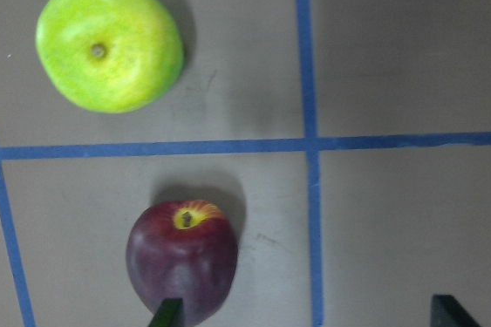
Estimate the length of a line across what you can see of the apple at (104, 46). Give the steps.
Real size: about 7.6 cm
Edge pixels: (48, 75), (169, 14)
Size in pixels = sqrt((169 - 48)^2 + (75 - 14)^2) = 136 px
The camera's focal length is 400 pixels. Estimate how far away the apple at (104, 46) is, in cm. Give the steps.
Depth = focal length * real size / size in pixels = 400 * 7.6 / 136 = 22.4 cm
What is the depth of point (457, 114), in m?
0.28
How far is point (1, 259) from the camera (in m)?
0.30
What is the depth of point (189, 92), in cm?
27.6
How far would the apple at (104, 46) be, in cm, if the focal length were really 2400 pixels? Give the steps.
Depth = focal length * real size / size in pixels = 2400 * 7.6 / 136 = 134.1 cm
